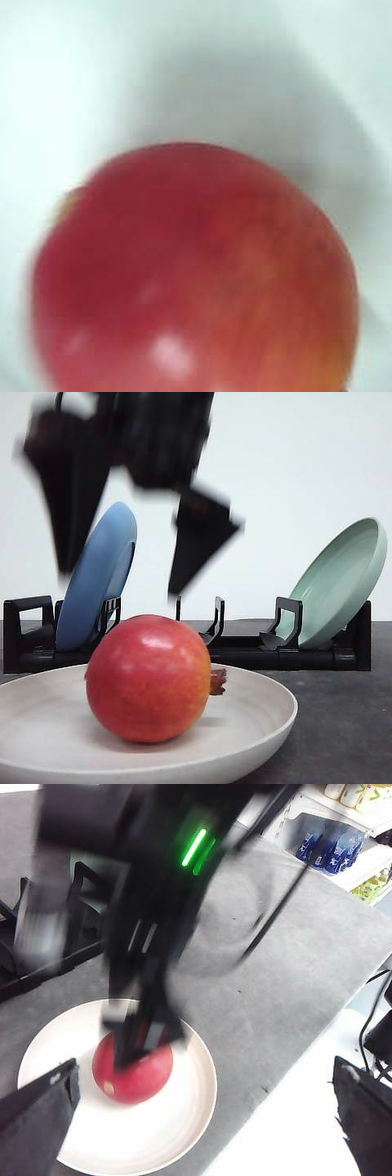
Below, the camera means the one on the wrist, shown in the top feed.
Question: Is the spot at pixel [291, 41] in excess of 12 cm from the lens?
Answer: Yes

Question: Is the plate at [2, 42] in excess of 10 cm from the lens?
Answer: Yes

Question: Is the spot at pixel [36, 223] in excess of 13 cm from the lens?
Answer: Yes

Question: Is the spot at pixel [235, 365] in excess of 6 cm from the lens?
Answer: Yes

Question: Is the spot at pixel [265, 227] in excess of 20 cm from the lens?
Answer: No

Question: Is the spot at pixel [151, 298] in excess of 9 cm from the lens?
Answer: Yes

